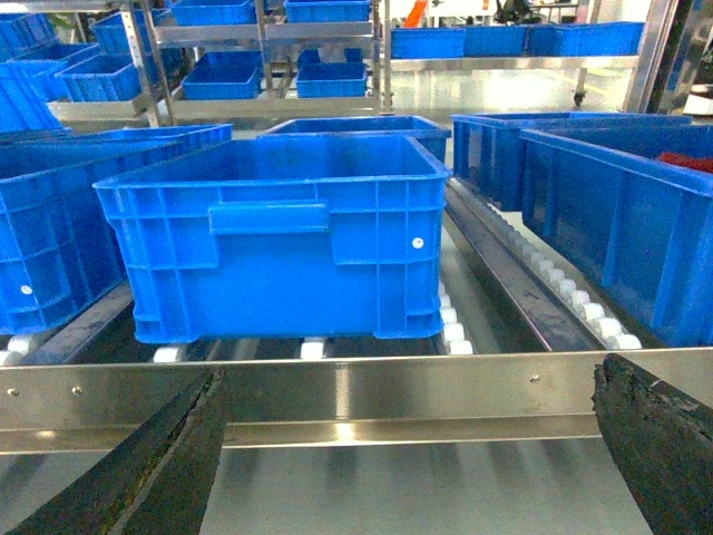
gripper tip distance to the large blue crate at (271,234)	12.4 in.
